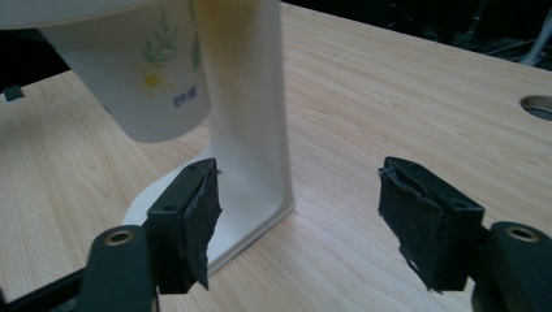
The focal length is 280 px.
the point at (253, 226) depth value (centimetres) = 21.0
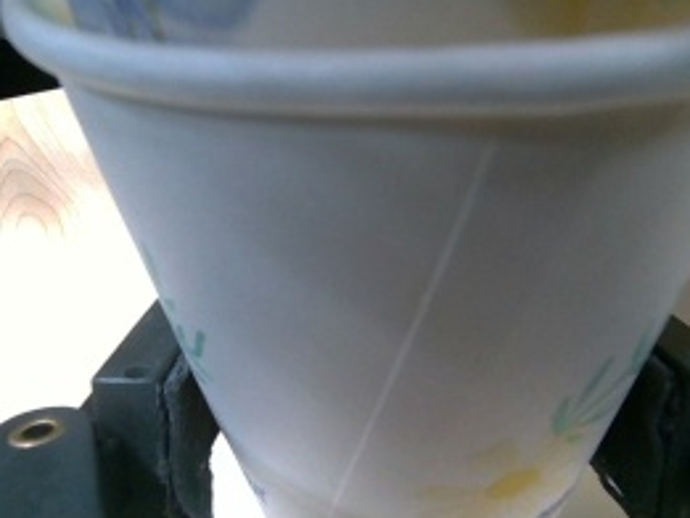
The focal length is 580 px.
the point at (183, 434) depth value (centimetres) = 7.3
